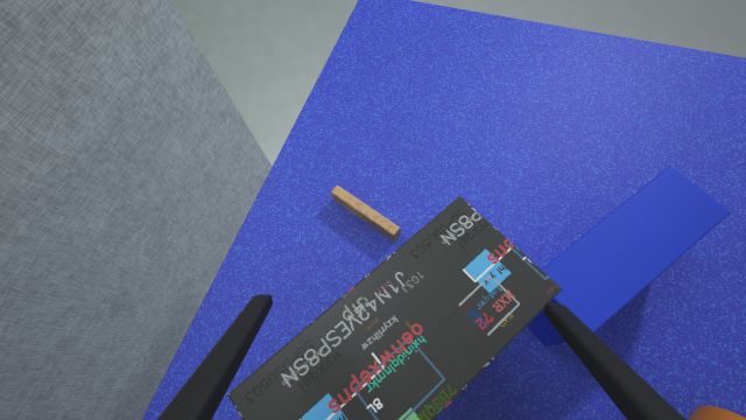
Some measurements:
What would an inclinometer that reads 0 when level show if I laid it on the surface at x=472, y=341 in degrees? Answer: 0 degrees.
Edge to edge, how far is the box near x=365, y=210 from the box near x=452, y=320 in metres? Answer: 0.048 m.
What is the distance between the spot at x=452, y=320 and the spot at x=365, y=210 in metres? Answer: 0.190 m.
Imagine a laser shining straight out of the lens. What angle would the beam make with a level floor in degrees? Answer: 65 degrees.
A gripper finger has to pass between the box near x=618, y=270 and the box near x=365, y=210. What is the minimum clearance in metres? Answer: 0.097 m.
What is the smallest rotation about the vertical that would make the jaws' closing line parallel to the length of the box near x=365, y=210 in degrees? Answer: 36 degrees.
